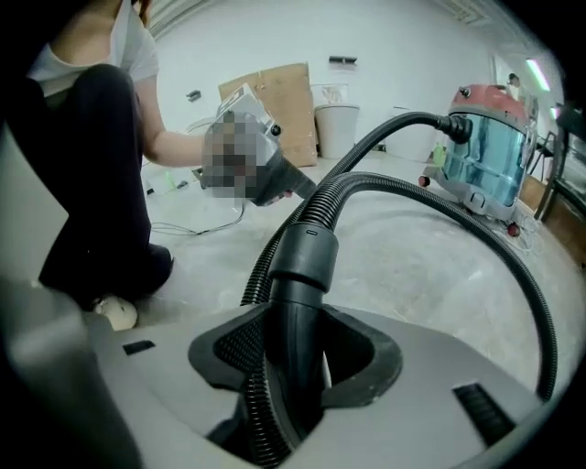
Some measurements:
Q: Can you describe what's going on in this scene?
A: In a white-walled room, someone in dark trousers and a light short-sleeved top is crouching on the left and holding a grey and black device, part of which is blurred out. Black ribbed tubing curves across the middle of the view, and a machine with a red top stands on the right. Cardboard and pale bins are by the back wall.
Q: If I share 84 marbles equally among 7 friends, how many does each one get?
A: Each friend gets 12 marbles.
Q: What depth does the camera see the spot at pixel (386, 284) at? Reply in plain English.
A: Somewhere near 0.195 m.
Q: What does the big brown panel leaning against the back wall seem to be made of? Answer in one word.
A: Cardboard
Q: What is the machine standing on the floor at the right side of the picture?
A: It looks like a canister vacuum cleaner with a see-through blue tank and a red top.
